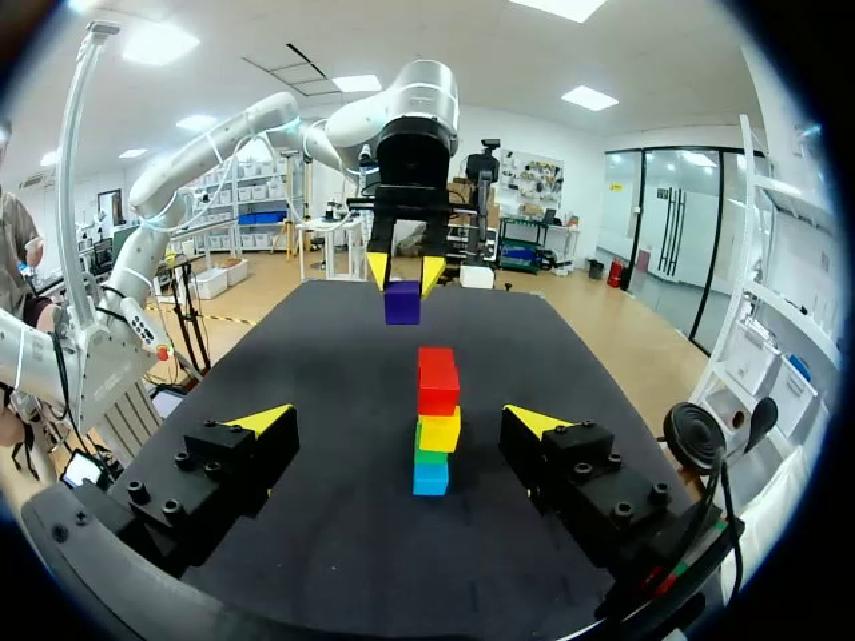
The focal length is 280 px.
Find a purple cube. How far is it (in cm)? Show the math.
Pixel: (402, 294)
Opposite edges: (402, 282), (402, 323)
Span in the image = 323 - 282 = 41 px
Actual span ≈ 3.6 cm
Depth = focal length × actual span / span in the image = 280 × 3.6 / 41 = 24.6 cm
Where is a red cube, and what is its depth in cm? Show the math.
Pixel: (437, 370)
Opposite edges: (418, 381), (458, 381)
Span in the image = 458 - 418 = 40 px
Actual span ≈ 3.2 cm
Depth = focal length × actual span / span in the image = 280 × 3.2 / 40 = 22.4 cm
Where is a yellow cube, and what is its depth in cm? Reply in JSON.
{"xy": [441, 430], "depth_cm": 20.8}
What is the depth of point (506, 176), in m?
4.026
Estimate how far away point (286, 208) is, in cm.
412.1
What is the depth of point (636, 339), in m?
2.085
